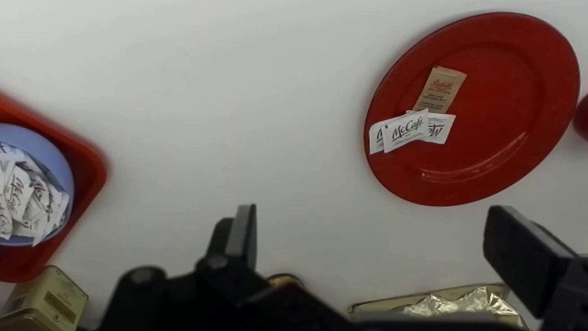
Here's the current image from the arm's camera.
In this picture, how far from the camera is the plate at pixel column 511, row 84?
About 50.8 centimeters
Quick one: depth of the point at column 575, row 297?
About 9.6 centimeters
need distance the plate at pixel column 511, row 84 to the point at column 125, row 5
About 44.4 centimeters
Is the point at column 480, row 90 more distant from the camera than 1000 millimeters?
Nope
